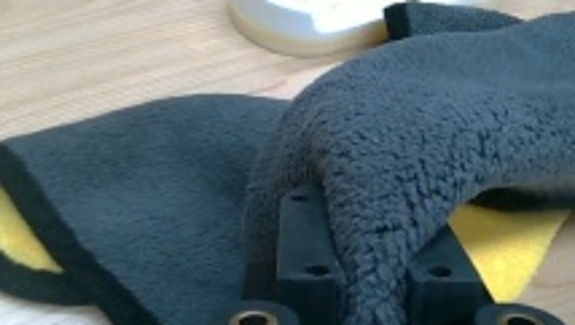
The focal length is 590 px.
<question>Which has the larger distance to the camera, the surface at (393, 224) or the surface at (221, 157)?</question>
<answer>the surface at (221, 157)</answer>
<question>How far away from the viewer does the surface at (127, 200) sit?</question>
<answer>0.194m</answer>
<question>What's the depth to the surface at (65, 320)?</question>
<answer>0.173m</answer>
<question>Depth of the surface at (202, 130) from the viewer?</question>
<answer>0.213m</answer>
<question>distance camera the surface at (103, 173)</question>
<answer>0.198m</answer>
<question>Kindly provide the distance between the surface at (103, 173) and the surface at (221, 157).</question>
<answer>0.040m</answer>
<question>How far off is the surface at (186, 178) from whoever took this picture?</question>
<answer>0.203m</answer>
